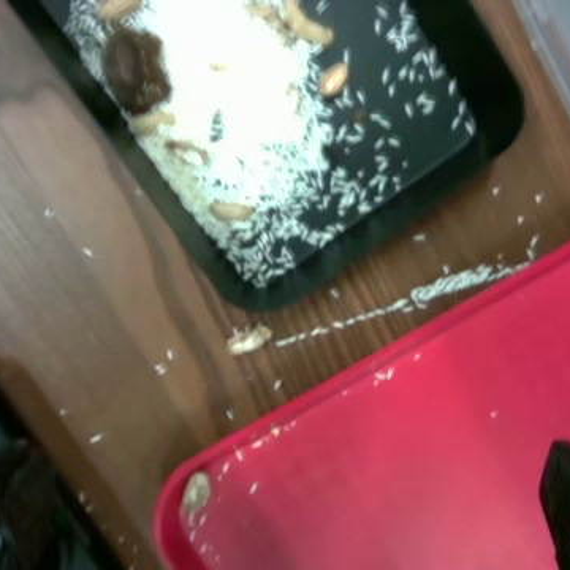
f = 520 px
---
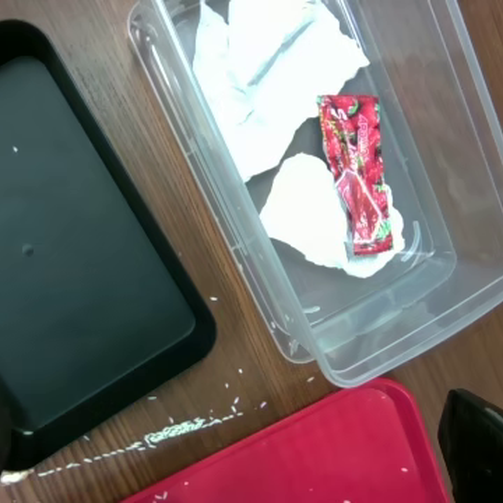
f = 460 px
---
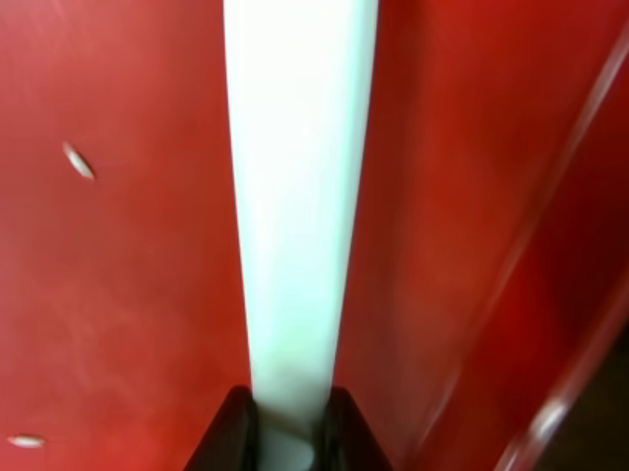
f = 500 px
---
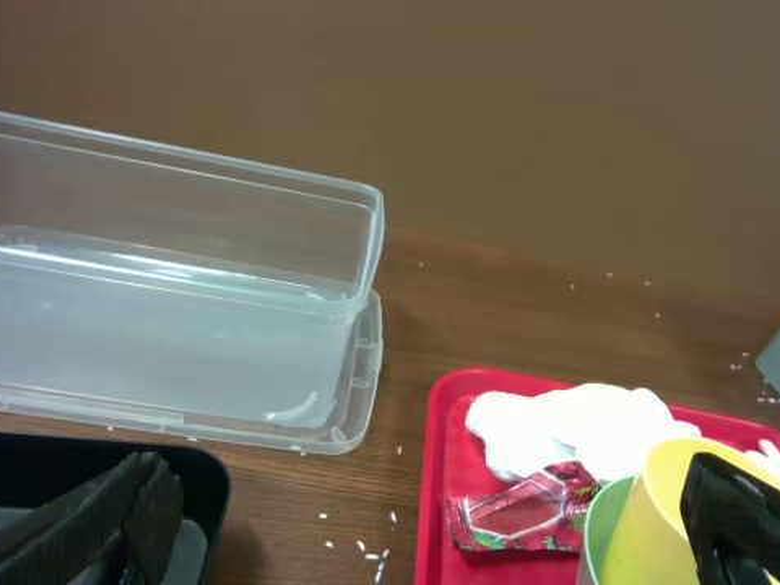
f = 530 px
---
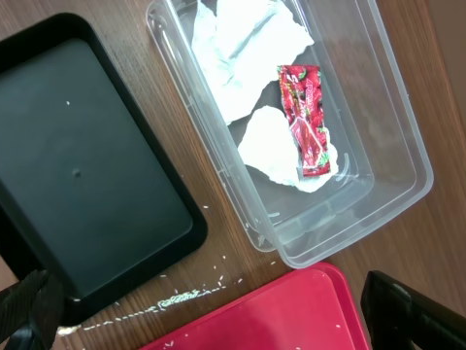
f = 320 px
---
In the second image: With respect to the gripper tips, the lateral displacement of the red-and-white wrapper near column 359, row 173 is 112mm right.
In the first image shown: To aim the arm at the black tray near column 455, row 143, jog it 92mm right and 15mm up.
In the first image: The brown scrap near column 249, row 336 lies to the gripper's left.
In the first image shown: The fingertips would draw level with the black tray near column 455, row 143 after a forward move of 235mm.
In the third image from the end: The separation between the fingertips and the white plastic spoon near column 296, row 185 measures 44mm.
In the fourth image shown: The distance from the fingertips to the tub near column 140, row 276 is 207mm.
